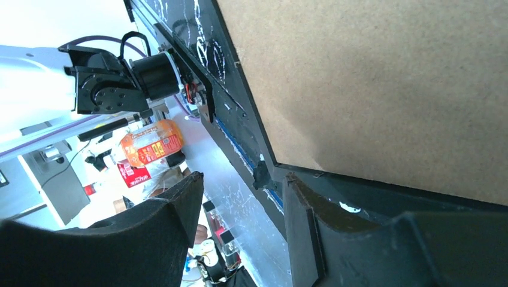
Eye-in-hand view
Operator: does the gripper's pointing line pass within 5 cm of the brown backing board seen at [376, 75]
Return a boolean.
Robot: false
